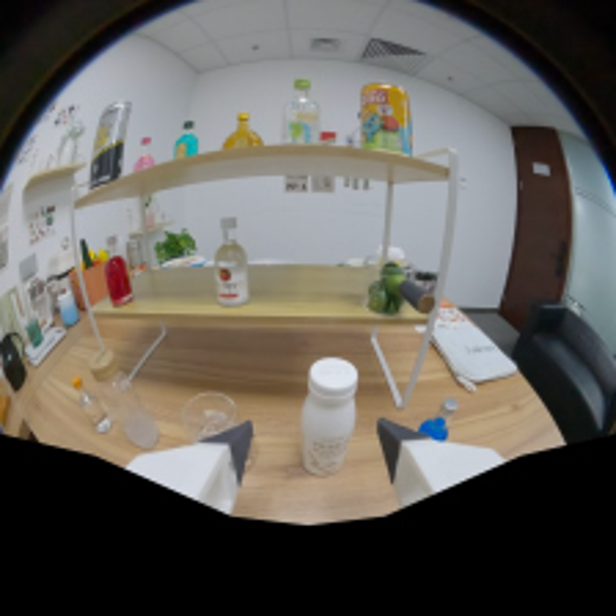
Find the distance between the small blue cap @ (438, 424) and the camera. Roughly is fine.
That's 22 cm.
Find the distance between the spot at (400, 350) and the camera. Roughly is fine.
That's 47 cm.
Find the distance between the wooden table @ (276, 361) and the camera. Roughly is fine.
That's 43 cm.
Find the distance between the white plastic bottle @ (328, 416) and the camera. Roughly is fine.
That's 17 cm.
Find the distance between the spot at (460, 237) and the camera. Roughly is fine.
That's 199 cm.
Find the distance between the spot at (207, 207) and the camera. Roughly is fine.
That's 187 cm.
